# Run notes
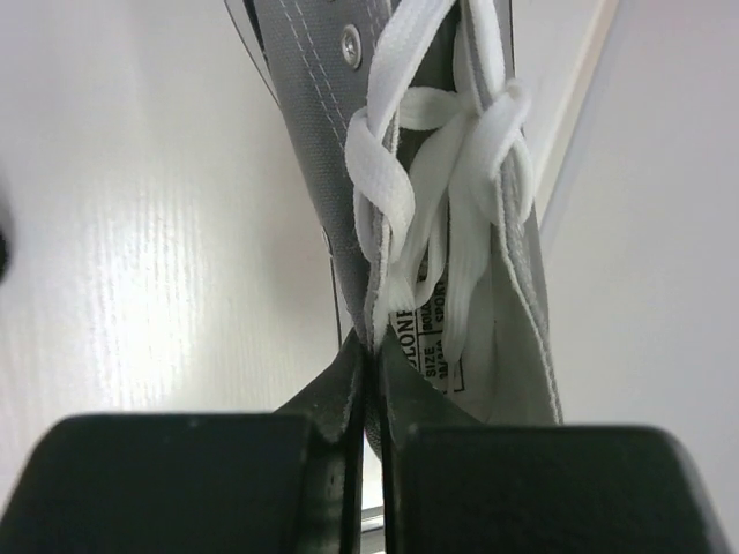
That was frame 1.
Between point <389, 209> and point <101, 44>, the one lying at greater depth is point <101, 44>.
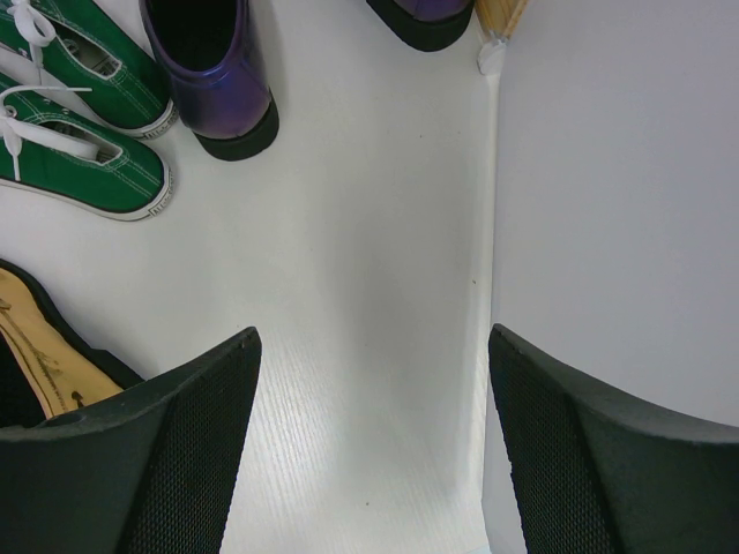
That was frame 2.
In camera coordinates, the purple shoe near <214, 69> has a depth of 29 cm.
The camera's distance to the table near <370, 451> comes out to 37 cm.
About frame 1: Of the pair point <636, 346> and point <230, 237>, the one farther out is point <636, 346>.
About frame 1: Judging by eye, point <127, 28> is 23 cm from the camera.
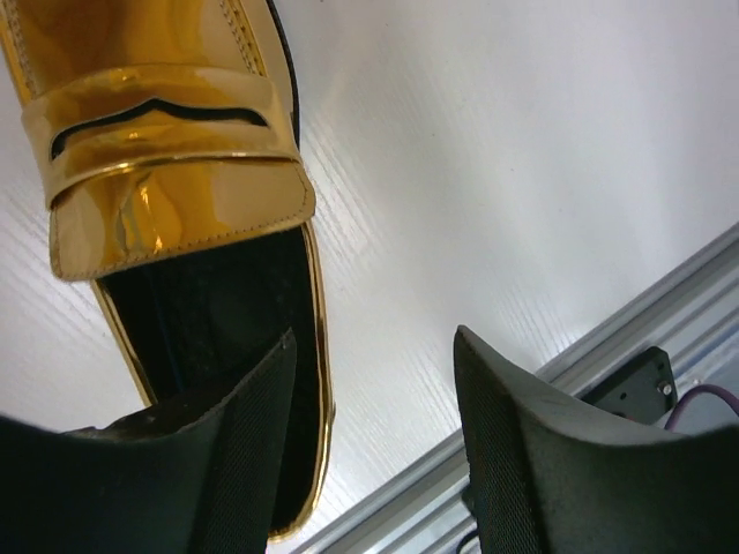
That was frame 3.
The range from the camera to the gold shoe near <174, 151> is 12 cm.
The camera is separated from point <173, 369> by 18 cm.
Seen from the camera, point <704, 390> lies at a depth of 37 cm.
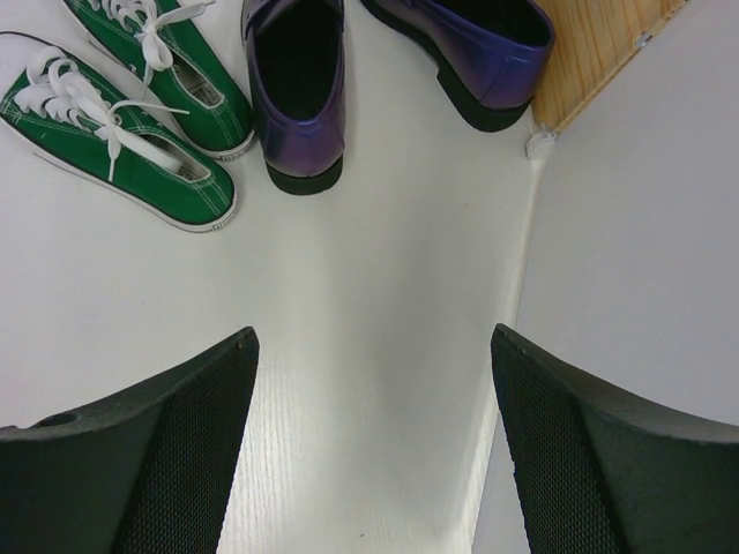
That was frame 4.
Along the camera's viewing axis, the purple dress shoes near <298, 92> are 37 cm out.
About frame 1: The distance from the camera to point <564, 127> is 32 cm.
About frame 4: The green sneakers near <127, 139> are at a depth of 35 cm.
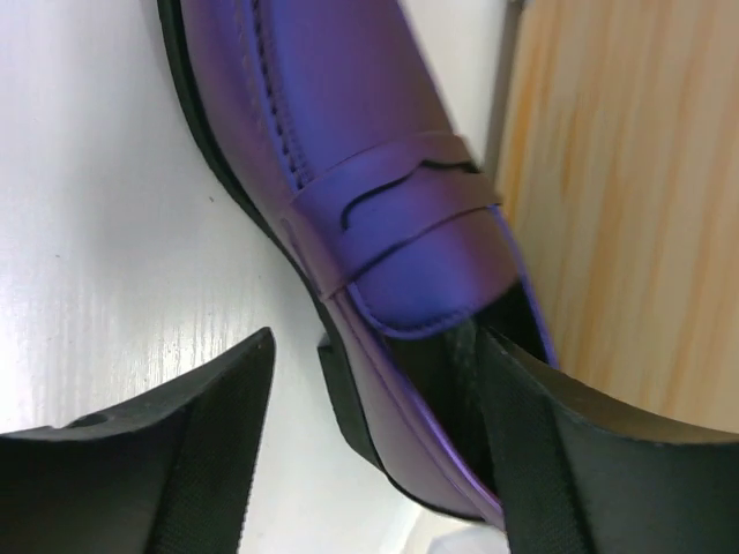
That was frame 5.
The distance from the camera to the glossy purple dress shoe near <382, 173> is 13 cm.
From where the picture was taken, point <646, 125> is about 19 cm away.
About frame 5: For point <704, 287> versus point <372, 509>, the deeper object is point <372, 509>.
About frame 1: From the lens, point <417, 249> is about 14 cm away.
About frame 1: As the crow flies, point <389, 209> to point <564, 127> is 26 cm.
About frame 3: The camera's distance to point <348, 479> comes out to 30 cm.
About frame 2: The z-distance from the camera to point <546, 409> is 10 cm.
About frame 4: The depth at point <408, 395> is 41 cm.
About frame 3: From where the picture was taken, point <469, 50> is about 23 cm away.
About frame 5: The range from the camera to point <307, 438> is 22 cm.
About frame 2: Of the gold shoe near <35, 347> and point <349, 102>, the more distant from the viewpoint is point <349, 102>.
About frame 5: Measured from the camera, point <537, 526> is 9 cm away.
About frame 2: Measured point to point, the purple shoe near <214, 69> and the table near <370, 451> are 30 cm apart.
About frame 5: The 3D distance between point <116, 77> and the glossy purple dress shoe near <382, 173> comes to 10 cm.
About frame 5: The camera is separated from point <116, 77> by 15 cm.
